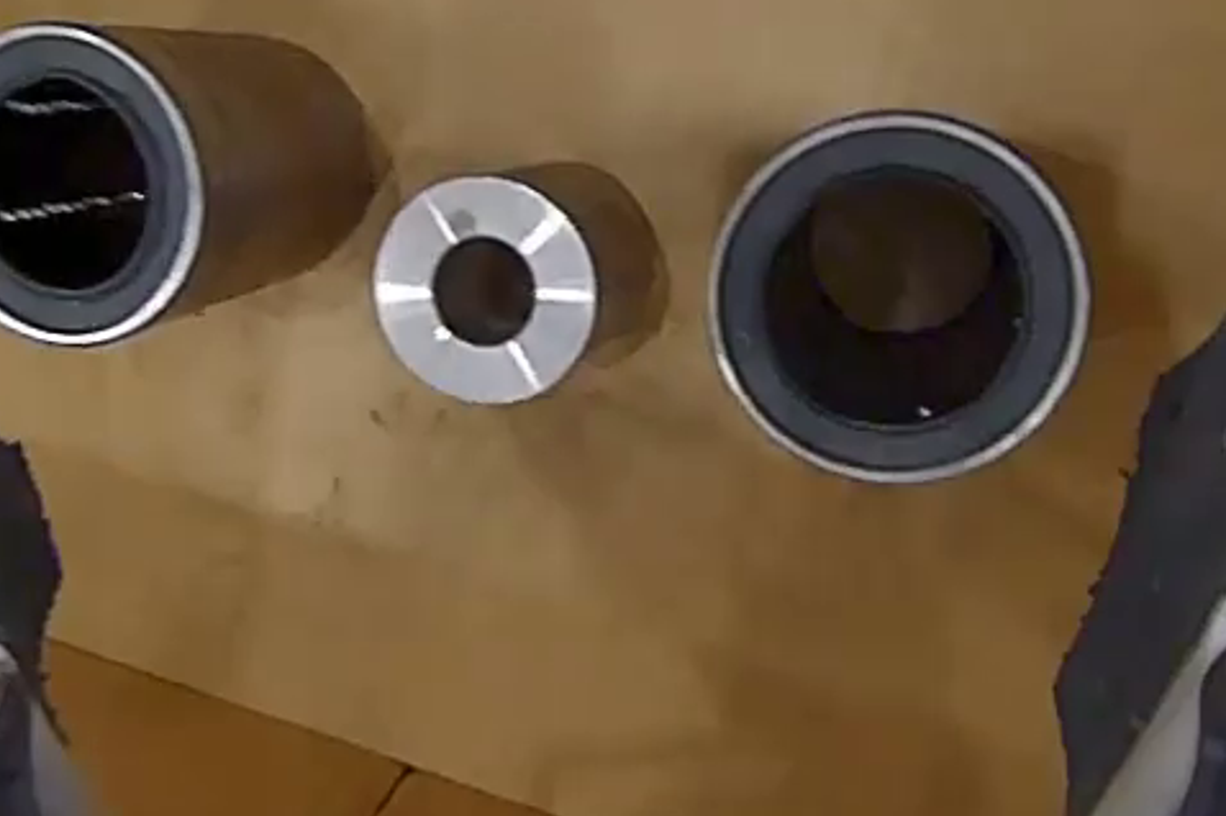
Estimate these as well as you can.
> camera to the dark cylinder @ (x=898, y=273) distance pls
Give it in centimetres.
Relative to the camera, the dark cylinder @ (x=898, y=273) sits at a depth of 22.3 centimetres.
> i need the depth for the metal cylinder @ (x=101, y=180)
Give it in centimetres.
The metal cylinder @ (x=101, y=180) lies at roughly 21.7 centimetres from the camera.
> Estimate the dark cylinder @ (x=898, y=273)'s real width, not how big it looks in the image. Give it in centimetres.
Measured across, the dark cylinder @ (x=898, y=273) comes to 5.1 centimetres.
